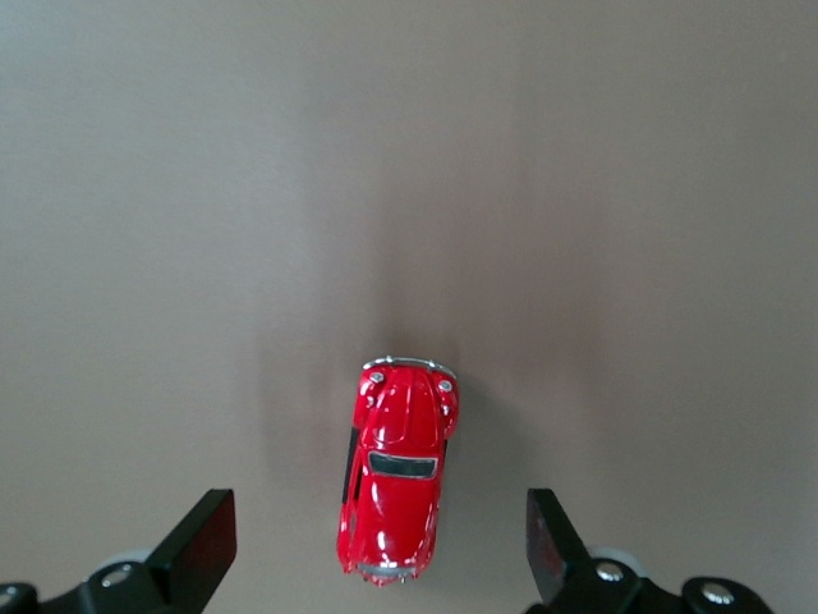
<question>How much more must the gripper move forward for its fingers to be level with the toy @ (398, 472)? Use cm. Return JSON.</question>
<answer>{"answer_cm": 3.5}</answer>
